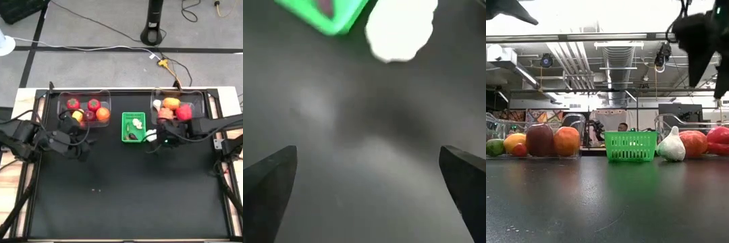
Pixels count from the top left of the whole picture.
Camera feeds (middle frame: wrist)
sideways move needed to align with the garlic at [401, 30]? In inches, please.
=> right 1.2 in
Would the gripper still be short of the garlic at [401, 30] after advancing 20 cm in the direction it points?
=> no
